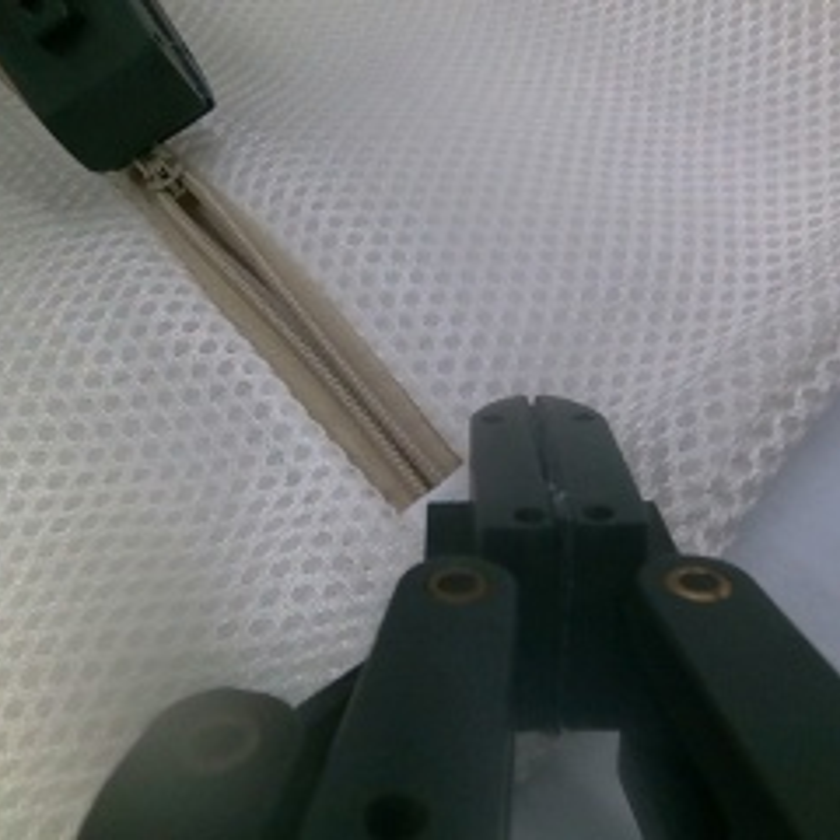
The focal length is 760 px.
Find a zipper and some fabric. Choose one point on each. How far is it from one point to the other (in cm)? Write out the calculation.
Zipper: at (257, 285), depth: about 12.8 cm
Fabric: at (610, 201), depth: about 14.0 cm
Difference in the image plane: about 6.4 cm
Depth difference = 14.0 - 12.8 = 1.2 cm
Distance = sqrt(difference in the image plane^2 + depth difference^2) = sqrt(6.4^2 + 1.2^2) = 6.5 cm
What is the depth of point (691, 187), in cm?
14.3
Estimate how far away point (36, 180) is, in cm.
15.2
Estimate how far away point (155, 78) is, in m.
0.133
